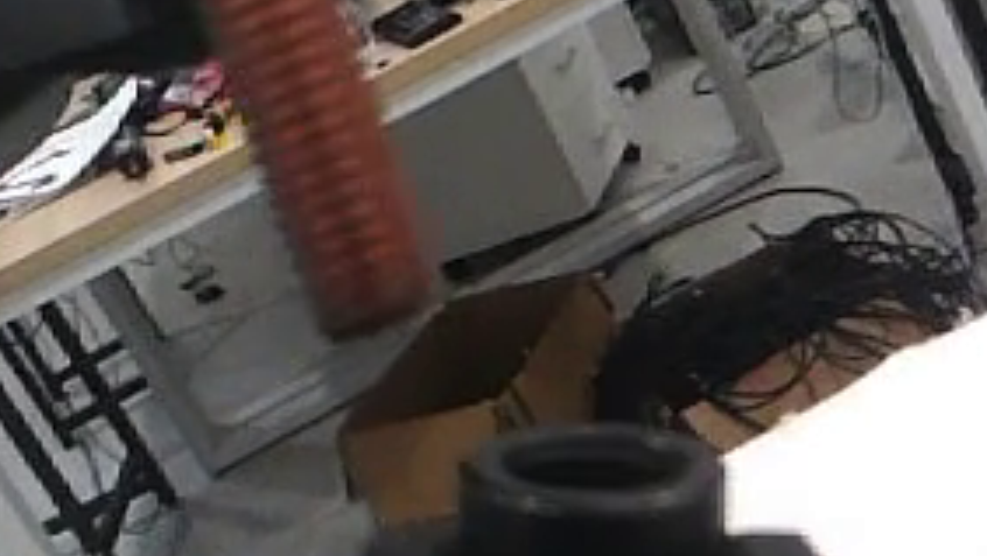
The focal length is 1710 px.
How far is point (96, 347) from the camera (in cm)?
327.9
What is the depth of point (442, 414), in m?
2.131
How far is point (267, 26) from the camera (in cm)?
10.6
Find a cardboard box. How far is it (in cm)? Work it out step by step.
Position in the image: (502, 361)
Edge pixels: (348, 476), (607, 304)
Size in pixels = √((607 - 348)² + (476 - 304)²) = 311 px
Actual size ≈ 40.9 cm
Distance = focal length · actual size / size in pixels = 1710 · 40.9 / 311 = 224.9 cm
